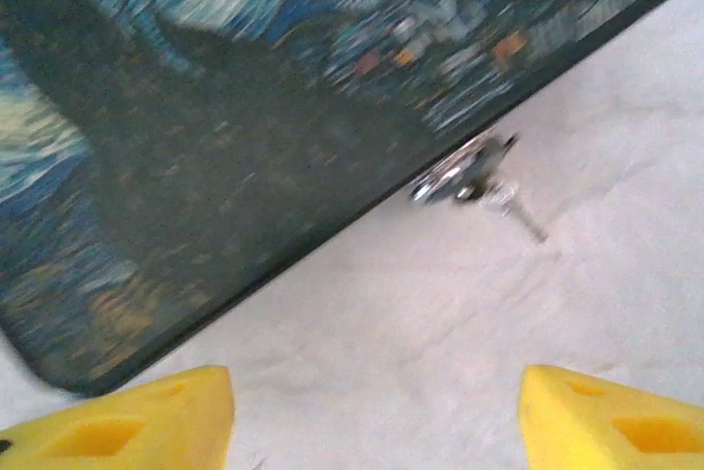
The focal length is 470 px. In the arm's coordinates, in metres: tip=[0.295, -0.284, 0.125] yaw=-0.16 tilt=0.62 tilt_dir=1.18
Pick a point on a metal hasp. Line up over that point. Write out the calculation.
Metal hasp: at (482, 190)
Going straight down, the gripper lands at: (334, 333)
Offset right in the image ≈ 0.065 m
Offset up in the image ≈ 0.062 m
Image right, in the arm's axes = (cos(yaw), sin(yaw)) = (cos(-0.16), sin(-0.16)) = (0.987, -0.159)
Image up, in the arm's axes = (-sin(yaw), cos(yaw)) = (0.159, 0.987)
Move = offset right · image right + offset up · image up = 0.065 · (0.987, -0.159) + 0.062 · (0.159, 0.987) = (0.074, 0.051) m
Target = tip + move = (0.295, -0.284) + (0.074, 0.051) = (0.369, -0.233) m
Distance to move = √(0.074² + 0.051²) = 0.090 m
Lined up to begin with (within 0.02 m)? 0.090 ≥ 0.02, so no
